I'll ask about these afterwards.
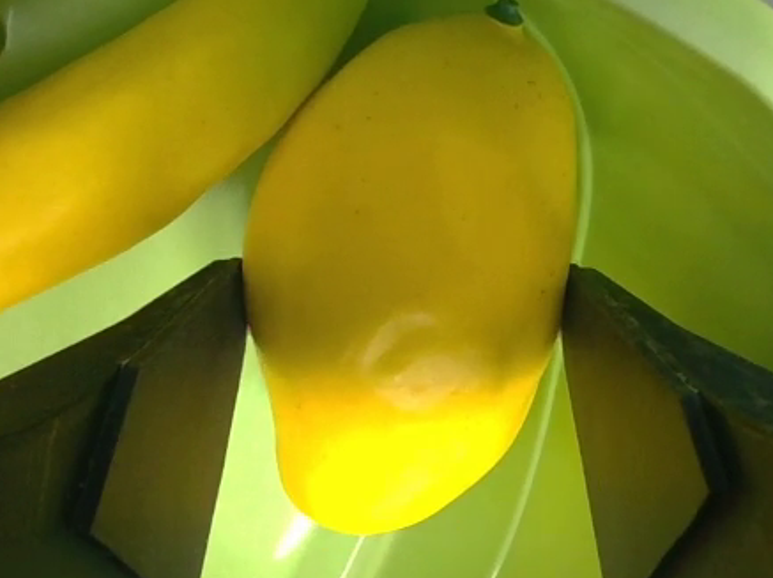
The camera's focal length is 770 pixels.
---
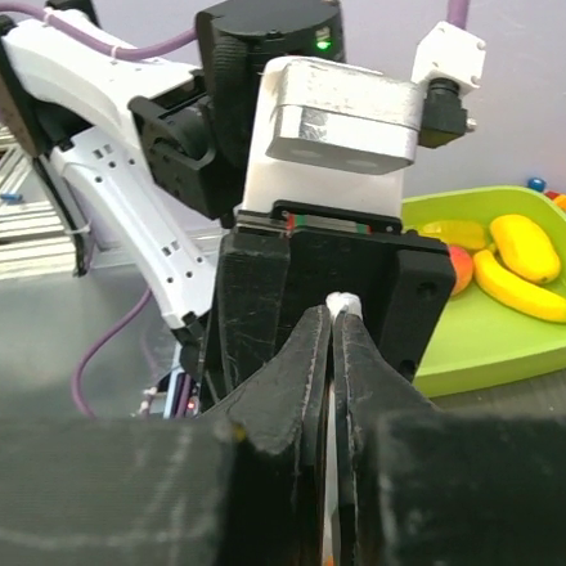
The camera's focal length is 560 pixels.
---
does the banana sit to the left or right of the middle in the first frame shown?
Left.
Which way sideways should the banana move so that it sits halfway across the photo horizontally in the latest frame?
Left.
